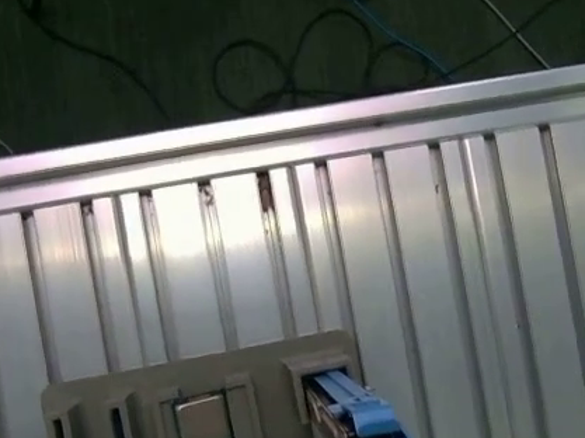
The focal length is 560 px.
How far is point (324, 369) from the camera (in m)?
0.334
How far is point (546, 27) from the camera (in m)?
1.264
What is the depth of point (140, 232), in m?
0.374
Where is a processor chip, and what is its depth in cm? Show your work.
Pixel: (204, 423)
Opposite edges: (179, 427), (227, 418)
Size in the image = √((227 − 179)² + (427 − 418)²) = 49 px
True size ≈ 3.1 cm
Distance = focal length × true size / size in the image = 560 × 3.1 / 49 = 35.4 cm
